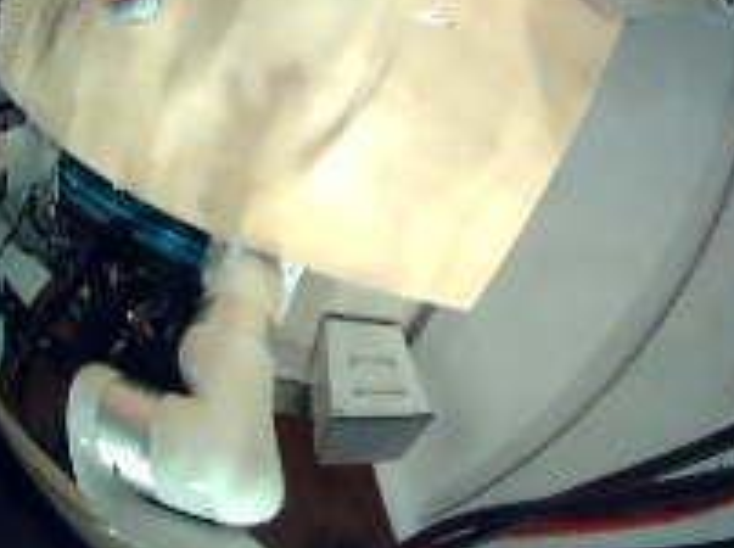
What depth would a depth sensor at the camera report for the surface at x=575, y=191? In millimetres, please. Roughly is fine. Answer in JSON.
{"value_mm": 676}
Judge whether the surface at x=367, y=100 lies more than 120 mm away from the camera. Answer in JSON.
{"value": true}
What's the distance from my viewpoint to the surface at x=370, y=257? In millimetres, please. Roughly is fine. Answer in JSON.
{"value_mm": 379}
